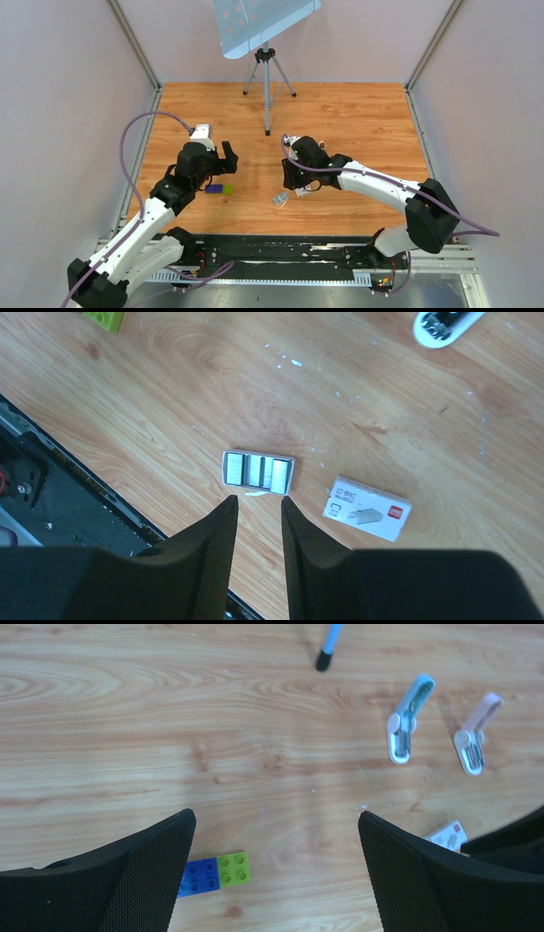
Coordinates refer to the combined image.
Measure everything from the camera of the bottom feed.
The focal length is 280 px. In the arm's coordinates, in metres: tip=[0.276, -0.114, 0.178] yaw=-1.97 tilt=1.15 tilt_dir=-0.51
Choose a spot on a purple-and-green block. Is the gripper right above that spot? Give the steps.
Purple-and-green block: at (215, 873)
Going straight down, the gripper lands at: (240, 835)
Gap right in the image: about -0.025 m
Gap up in the image: about -0.040 m
Image right, in the arm's axes = (cos(yaw), sin(yaw)) = (cos(-1.97), sin(-1.97)) = (-0.389, -0.921)
Image up, in the arm's axes = (-sin(yaw), cos(yaw)) = (0.921, -0.389)
Move = gap right * image right + gap up * image up = -0.025 * (-0.389, -0.921) + (-0.040) * (0.921, -0.389) = (-0.027, 0.039) m
Target = tip + move = (0.276, -0.114) + (-0.027, 0.039) = (0.249, -0.075) m
Distance to move = sqrt((-0.027)^2 + 0.039^2) = 0.047 m
Lined up (within 0.02 m)? 0.047 >= 0.02, so no
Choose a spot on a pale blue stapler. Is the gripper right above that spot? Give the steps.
Pale blue stapler: at (407, 720)
Going straight down, the gripper lands at: (240, 835)
Gap right in the image: about 0.210 m
Gap up in the image: about 0.156 m
Image right, in the arm's axes = (cos(yaw), sin(yaw)) = (cos(-1.97), sin(-1.97)) = (-0.389, -0.921)
Image up, in the arm's axes = (-sin(yaw), cos(yaw)) = (0.921, -0.389)
Move = gap right * image right + gap up * image up = 0.210 * (-0.389, -0.921) + 0.156 * (0.921, -0.389) = (0.062, -0.254) m
Target = tip + move = (0.276, -0.114) + (0.062, -0.254) = (0.338, -0.368) m
Distance to move = sqrt(0.062^2 + (-0.254)^2) = 0.261 m
Lined up (within 0.02 m)? 0.261 >= 0.02, so no
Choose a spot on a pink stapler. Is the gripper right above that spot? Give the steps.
Pink stapler: at (476, 734)
Going straight down, the gripper lands at: (240, 835)
Gap right in the image: about 0.328 m
Gap up in the image: about 0.153 m
Image right, in the arm's axes = (cos(yaw), sin(yaw)) = (cos(-1.97), sin(-1.97)) = (-0.389, -0.921)
Image up, in the arm's axes = (-sin(yaw), cos(yaw)) = (0.921, -0.389)
Move = gap right * image right + gap up * image up = 0.328 * (-0.389, -0.921) + 0.153 * (0.921, -0.389) = (0.013, -0.362) m
Target = tip + move = (0.276, -0.114) + (0.013, -0.362) = (0.289, -0.476) m
Distance to move = sqrt(0.013^2 + (-0.362)^2) = 0.362 m
Lined up (within 0.02 m)? 0.362 >= 0.02, so no
